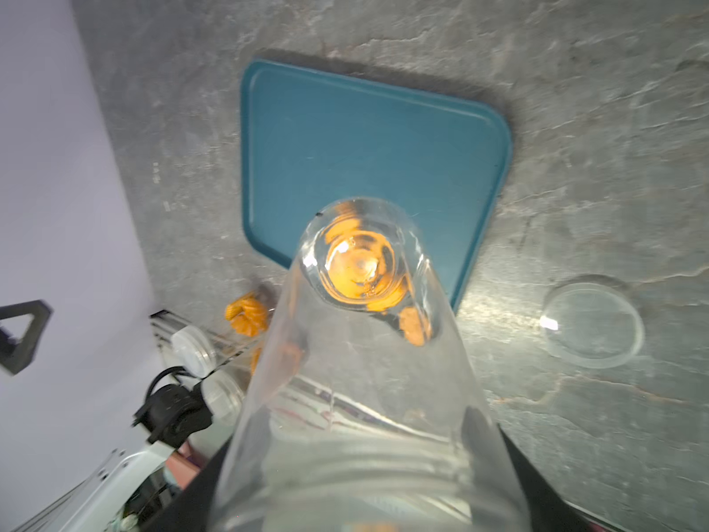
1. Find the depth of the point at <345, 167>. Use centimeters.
approx. 31.5 centimeters
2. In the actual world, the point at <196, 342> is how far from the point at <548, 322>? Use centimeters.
approx. 38.6 centimeters
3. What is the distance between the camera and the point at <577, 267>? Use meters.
approx. 0.228 meters
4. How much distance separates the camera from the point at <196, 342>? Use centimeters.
approx. 37.9 centimeters
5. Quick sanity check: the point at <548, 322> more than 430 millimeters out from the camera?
no
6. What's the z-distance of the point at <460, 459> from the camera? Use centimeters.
approx. 6.5 centimeters
